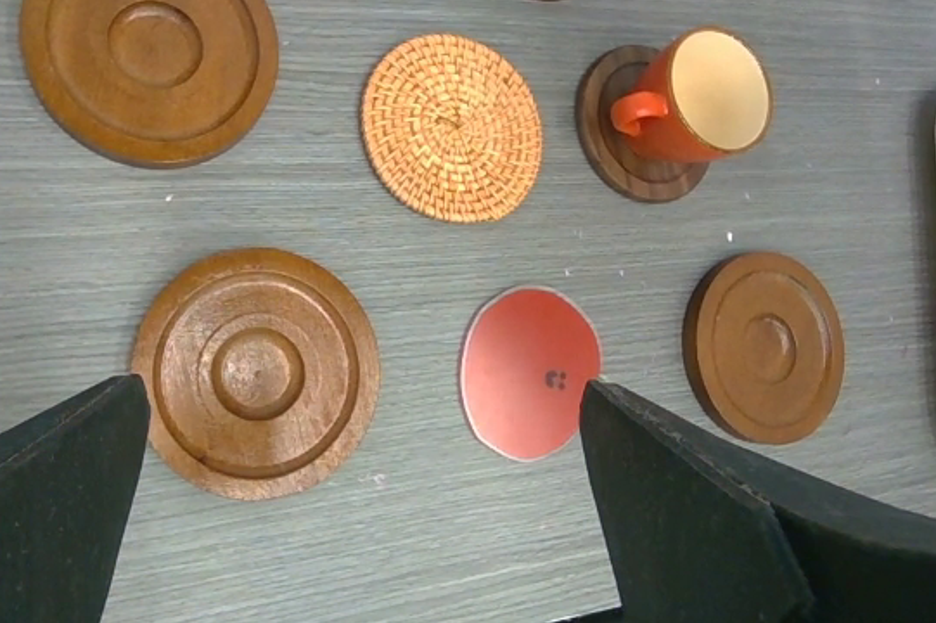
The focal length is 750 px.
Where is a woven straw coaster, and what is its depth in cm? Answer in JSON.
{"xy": [448, 108], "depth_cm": 37.4}
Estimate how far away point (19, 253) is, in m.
0.308
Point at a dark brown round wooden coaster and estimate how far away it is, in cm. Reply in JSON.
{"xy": [147, 38], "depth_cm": 32.8}
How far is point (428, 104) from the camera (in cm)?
37.1
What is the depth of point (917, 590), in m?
0.057
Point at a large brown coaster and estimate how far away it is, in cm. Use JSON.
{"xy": [765, 333], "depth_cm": 42.4}
